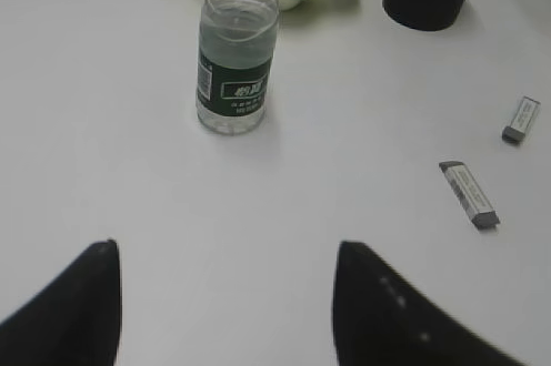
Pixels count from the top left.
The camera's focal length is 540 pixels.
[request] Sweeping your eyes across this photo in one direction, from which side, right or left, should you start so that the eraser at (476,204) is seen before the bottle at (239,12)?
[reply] right
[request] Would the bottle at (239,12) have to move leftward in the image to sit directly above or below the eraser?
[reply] no
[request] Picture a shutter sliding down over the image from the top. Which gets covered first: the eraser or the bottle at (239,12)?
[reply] the bottle
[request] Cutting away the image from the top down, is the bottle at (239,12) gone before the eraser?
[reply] yes
